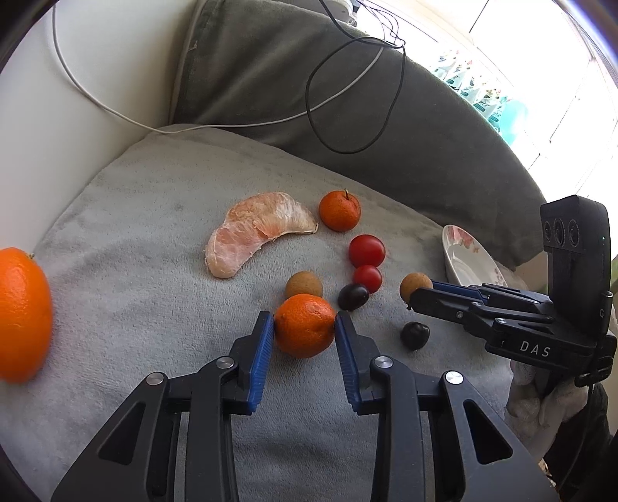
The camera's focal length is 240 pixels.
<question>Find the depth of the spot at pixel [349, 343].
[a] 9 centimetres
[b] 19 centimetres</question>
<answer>a</answer>
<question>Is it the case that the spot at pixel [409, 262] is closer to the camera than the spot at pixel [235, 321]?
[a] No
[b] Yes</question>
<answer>a</answer>
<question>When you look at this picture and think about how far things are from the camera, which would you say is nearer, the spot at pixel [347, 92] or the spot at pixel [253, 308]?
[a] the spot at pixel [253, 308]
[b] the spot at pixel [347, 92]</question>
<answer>a</answer>
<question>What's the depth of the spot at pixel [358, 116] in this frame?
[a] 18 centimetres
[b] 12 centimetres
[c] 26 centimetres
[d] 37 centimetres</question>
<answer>c</answer>
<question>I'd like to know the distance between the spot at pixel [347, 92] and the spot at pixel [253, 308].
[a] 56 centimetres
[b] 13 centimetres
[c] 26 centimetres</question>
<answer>c</answer>
